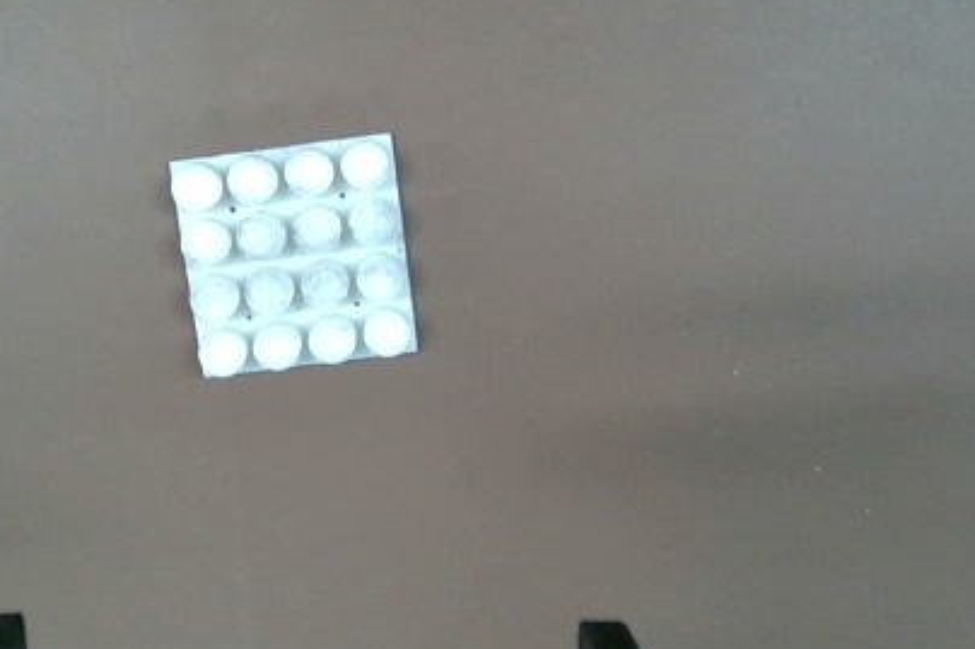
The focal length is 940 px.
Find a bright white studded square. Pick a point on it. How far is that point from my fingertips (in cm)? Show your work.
Where the fingertips would meet: at (311, 640), depth ≈ 16.4 cm
Bright white studded square: at (288, 230), depth ≈ 53.3 cm
Forward = object depth − fingertip depth = 53.3 − 16.4 = 36.9 cm
Right of the fingertips ≈ -3.7 cm
Down from the fingertips ≈ -10.0 cm
Total distance = √(forward² + right² + down²) = √(36.9² + (-3.7)² + (-10.0)²) = 38.4 cm
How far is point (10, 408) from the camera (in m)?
0.56
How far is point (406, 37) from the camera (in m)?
0.52
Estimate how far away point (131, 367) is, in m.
0.56
